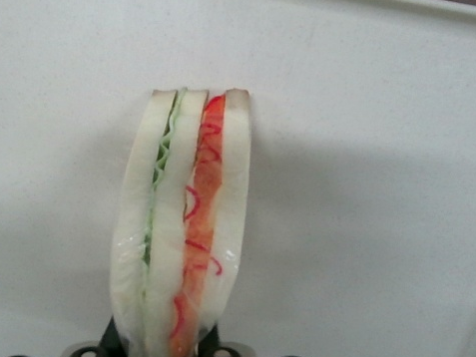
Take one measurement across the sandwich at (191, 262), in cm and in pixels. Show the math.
Actual span ≈ 4.3 cm
Edge pixels: (111, 254), (237, 268)
Span in the image = √((237 − 111)² + (268 − 254)²) = 127 px
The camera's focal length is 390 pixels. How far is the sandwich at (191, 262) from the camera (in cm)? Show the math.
Distance = focal length × actual span ÷ span in the image = 390 × 4.3 ÷ 127 = 13.2 cm
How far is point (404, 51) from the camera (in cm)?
18.0
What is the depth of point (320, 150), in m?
0.195
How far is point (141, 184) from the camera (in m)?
0.141
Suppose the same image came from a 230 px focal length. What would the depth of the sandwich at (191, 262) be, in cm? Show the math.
Distance = focal length × actual span ÷ span in the image = 230 × 4.3 ÷ 127 = 7.8 cm
